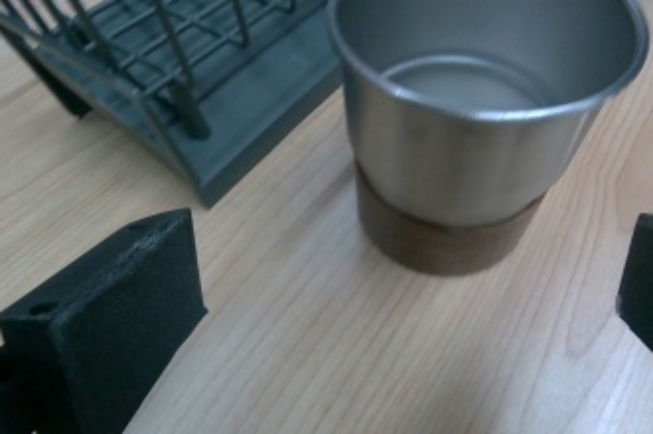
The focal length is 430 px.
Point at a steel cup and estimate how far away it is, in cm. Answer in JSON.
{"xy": [474, 125], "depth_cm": 8.9}
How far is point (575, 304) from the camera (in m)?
0.152
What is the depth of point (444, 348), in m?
0.145
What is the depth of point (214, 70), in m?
0.185
